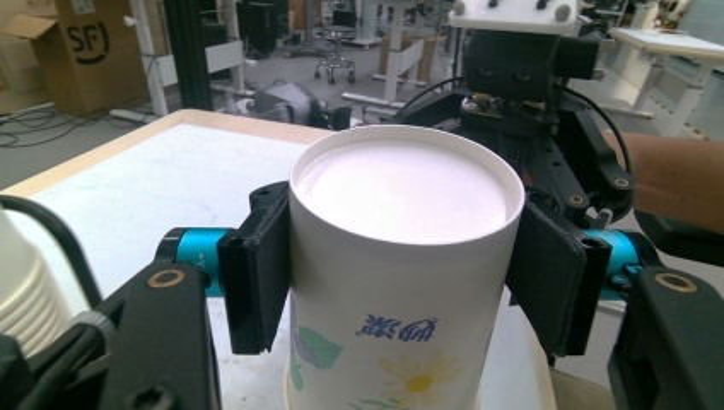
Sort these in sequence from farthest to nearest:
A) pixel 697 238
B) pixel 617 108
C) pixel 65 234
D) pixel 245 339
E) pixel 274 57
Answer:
pixel 274 57 → pixel 617 108 → pixel 697 238 → pixel 65 234 → pixel 245 339

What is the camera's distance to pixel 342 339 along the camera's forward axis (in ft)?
0.29

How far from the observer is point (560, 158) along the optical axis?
0.17 metres

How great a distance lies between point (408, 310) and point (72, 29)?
99.00 inches

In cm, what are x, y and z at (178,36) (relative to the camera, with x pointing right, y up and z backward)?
(-59.2, 54.1, -119.3)

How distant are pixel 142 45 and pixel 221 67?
0.52m

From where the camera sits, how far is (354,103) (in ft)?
8.97

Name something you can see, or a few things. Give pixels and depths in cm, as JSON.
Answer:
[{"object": "cup", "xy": [402, 257], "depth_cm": 7.4}]

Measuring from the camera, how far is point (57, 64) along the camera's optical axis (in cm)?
196.5

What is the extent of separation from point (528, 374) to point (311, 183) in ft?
0.79

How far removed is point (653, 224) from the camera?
1.098ft

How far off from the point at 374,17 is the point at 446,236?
17.575ft

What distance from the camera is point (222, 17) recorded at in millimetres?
2569

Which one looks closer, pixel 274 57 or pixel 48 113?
pixel 48 113

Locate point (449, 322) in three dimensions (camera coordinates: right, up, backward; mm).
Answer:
(20, -27, -83)

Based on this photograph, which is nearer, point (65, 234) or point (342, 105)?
point (65, 234)

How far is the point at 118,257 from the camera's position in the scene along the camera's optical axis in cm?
32.2

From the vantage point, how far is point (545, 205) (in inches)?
3.58
